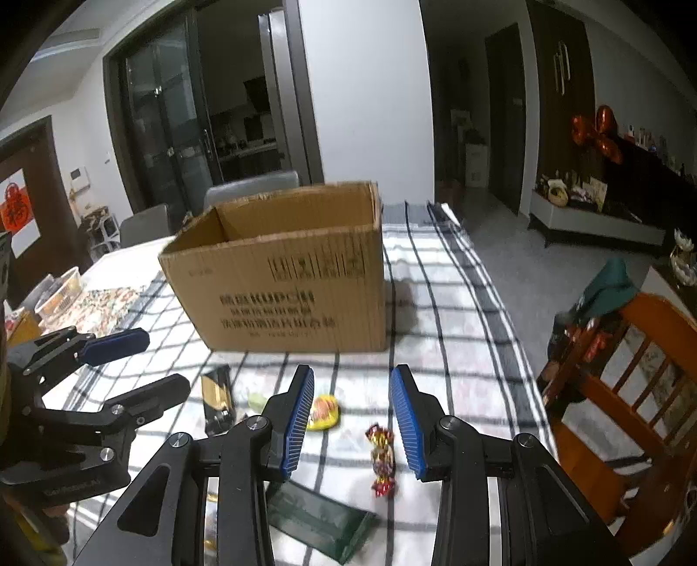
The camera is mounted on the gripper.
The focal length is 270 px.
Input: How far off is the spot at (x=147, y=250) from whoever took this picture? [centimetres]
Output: Depth: 71.4 centimetres.
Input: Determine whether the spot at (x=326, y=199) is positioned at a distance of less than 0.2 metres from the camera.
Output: no
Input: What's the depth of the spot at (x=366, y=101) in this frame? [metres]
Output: It's roughly 1.061 metres from the lens.
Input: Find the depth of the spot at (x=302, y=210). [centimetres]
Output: Looks like 33.9 centimetres.
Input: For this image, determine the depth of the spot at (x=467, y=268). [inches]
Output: Close to 16.0 inches.
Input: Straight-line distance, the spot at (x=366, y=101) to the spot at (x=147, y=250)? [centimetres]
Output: Just about 117.3 centimetres.
